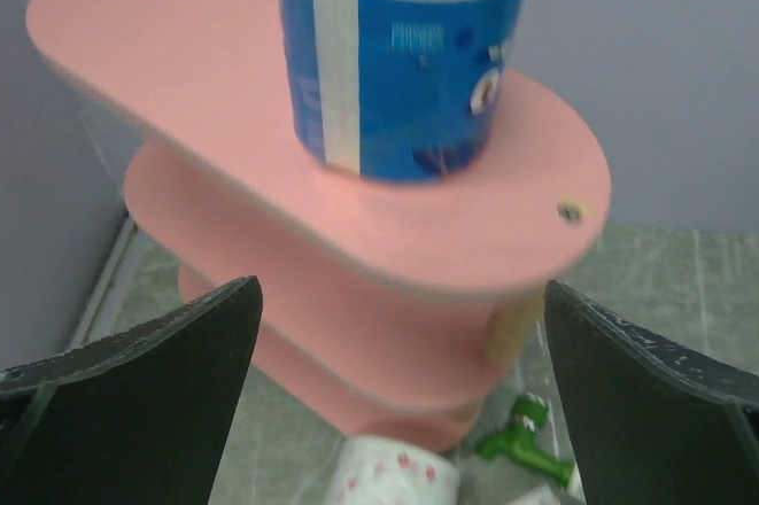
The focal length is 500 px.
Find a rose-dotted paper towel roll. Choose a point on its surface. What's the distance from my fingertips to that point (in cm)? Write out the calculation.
Where the fingertips would meet: at (400, 290), depth ≈ 14.9 cm
Rose-dotted paper towel roll: at (390, 473), depth ≈ 40.7 cm
Forward = object depth − fingertip depth = 40.7 − 14.9 = 25.8 cm
Right of the fingertips ≈ -1.9 cm
Down from the fingertips ≈ 18.1 cm
Total distance = √(forward² + right² + down²) = √(25.8² + (-1.9)² + 18.1²) = 31.6 cm
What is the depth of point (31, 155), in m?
0.505
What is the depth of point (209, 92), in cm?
27.9
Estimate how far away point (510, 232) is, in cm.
24.5
